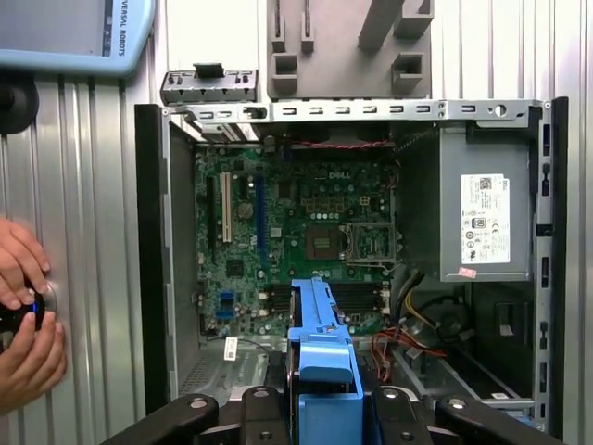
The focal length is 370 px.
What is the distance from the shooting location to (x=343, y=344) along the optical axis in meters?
0.130

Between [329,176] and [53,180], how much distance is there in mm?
363

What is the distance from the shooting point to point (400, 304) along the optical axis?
45.5 centimetres

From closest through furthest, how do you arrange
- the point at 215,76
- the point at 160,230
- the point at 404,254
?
the point at 160,230 < the point at 215,76 < the point at 404,254

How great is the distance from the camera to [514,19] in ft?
1.533

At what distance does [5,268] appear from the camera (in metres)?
0.436

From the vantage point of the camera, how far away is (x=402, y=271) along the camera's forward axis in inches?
18.68

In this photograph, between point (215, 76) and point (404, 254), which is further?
point (404, 254)

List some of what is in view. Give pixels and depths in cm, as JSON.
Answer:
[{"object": "motherboard", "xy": [296, 232], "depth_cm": 46.2}]

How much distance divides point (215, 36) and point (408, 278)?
401 mm

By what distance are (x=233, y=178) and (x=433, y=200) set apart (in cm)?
24.0

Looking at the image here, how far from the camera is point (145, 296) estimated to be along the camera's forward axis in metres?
0.308

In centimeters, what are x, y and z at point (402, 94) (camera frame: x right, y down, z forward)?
(13.6, -17.0, 46.6)

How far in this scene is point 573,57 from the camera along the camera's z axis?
0.468m

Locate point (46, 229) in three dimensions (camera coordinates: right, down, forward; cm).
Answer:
(-33.2, 0.3, 48.2)

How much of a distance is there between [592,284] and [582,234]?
0.223 ft

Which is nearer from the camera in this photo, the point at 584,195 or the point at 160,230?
the point at 160,230

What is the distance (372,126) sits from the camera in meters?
0.313
